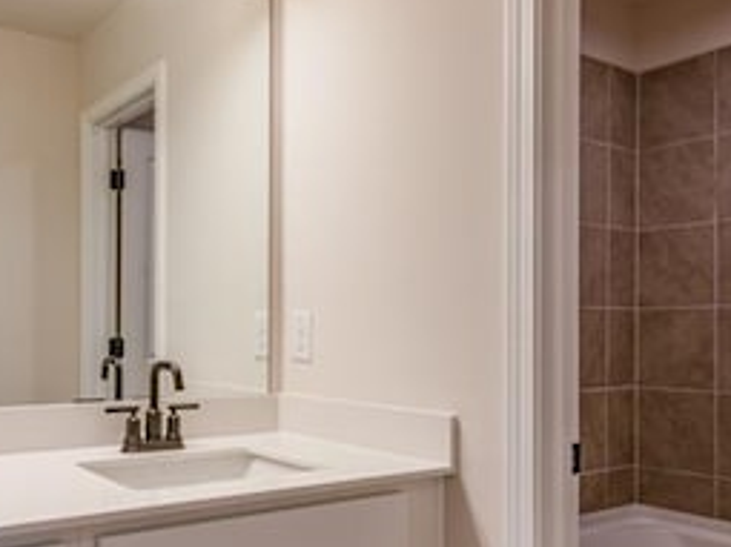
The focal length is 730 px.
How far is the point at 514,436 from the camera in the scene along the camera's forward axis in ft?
4.62

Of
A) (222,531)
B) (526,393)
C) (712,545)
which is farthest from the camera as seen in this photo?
(712,545)

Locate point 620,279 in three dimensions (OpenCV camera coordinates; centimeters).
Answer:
(90, 4, 309)

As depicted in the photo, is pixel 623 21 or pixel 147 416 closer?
pixel 147 416

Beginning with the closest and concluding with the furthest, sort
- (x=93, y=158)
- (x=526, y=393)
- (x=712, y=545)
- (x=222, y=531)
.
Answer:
(x=222, y=531) < (x=526, y=393) < (x=93, y=158) < (x=712, y=545)

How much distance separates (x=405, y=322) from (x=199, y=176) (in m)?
0.68

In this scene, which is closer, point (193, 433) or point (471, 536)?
point (471, 536)

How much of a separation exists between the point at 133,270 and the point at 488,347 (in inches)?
33.9

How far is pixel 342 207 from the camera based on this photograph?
1788 millimetres

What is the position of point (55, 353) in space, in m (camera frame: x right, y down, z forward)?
(-0.72, 0.19, 1.59)

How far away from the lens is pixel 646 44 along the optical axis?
3181 mm

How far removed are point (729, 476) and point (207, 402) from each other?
197 centimetres

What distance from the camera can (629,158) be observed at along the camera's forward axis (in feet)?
10.3

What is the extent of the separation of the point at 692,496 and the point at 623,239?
0.97m

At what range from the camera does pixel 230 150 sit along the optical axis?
194 cm

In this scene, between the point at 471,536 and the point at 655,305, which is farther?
the point at 655,305

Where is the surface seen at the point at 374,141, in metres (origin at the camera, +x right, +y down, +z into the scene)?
(0.00, -0.29, 1.72)

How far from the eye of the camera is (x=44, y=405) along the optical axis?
5.06ft

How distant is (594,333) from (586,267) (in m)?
0.24

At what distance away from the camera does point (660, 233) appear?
10.2 feet

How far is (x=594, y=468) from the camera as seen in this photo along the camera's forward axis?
2.94 meters

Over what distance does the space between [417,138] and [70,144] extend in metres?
0.81

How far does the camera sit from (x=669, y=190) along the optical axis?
122 inches
